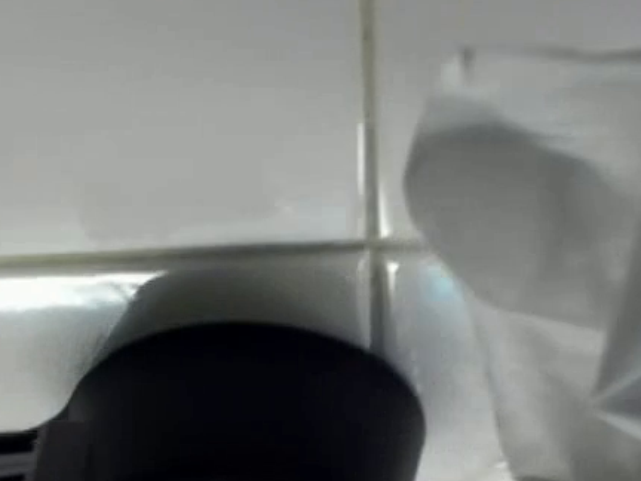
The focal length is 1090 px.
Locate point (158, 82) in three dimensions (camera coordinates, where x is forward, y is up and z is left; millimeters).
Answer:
(215, 31, 32)

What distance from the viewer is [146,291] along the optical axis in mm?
250

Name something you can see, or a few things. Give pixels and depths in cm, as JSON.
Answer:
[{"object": "tiled counter", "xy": [61, 33], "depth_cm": 20.8}, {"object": "crumpled white sheet", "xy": [640, 373], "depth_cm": 14.0}]

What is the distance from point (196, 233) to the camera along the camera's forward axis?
23.9 centimetres

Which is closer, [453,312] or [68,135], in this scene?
[68,135]

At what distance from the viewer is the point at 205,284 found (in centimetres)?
24.8

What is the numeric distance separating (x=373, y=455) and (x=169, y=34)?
0.103 metres

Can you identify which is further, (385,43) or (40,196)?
(40,196)

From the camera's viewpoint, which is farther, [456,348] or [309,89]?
[456,348]

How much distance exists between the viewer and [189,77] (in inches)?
8.45

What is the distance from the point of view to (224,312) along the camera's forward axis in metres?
0.253

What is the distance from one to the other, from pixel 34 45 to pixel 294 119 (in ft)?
0.174

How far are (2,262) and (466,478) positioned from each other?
135mm

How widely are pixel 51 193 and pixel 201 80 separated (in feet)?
0.144

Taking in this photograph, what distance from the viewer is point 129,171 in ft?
0.750

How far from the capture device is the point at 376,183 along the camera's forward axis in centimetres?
23.1

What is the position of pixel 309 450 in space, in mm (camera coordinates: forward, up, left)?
(238, -46, 3)

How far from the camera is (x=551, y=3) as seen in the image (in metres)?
0.206
